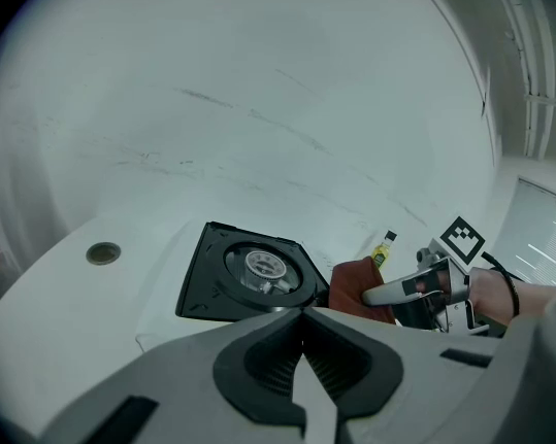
Operator: Say which is nearer to the lens: the cloth at (352, 284) or the spot at pixel (163, 309). Use a full sentence.
Robot: Between the cloth at (352, 284) and the spot at pixel (163, 309), the lens is nearest to the spot at pixel (163, 309).
Operator: the spot at pixel (250, 257) vs the stove at (246, 273), which is further away
Use a full sentence.
Robot: Comparing the stove at (246, 273) and the spot at pixel (250, 257), the more distant object is the spot at pixel (250, 257).
Operator: How far does the cloth at (352, 284) sit from the stove at (246, 273)? Give it in inches. Use a full sentence.
Robot: Taking depth into account, the stove at (246, 273) and the cloth at (352, 284) are 6.2 inches apart.
Operator: Quick one: the spot at pixel (384, 241) nearer the lens than the spot at pixel (331, 100)? Write 1 for yes and 0 for no.
Robot: 0
Operator: What's the camera's distance to the spot at pixel (385, 103)? Give it in inches. Use a full sentence.
Robot: The spot at pixel (385, 103) sits 12.5 inches from the camera.
Operator: Measured from the camera, is the spot at pixel (402, 260) farther than the spot at pixel (314, 204)? Write 1 for yes and 0 for no.
Robot: 1
Operator: Compute the norm of the vector from the spot at pixel (384, 241) to the spot at pixel (163, 309). Give it in inches. Use a full sentence.
Robot: The distance of the spot at pixel (384, 241) from the spot at pixel (163, 309) is about 22.4 inches.
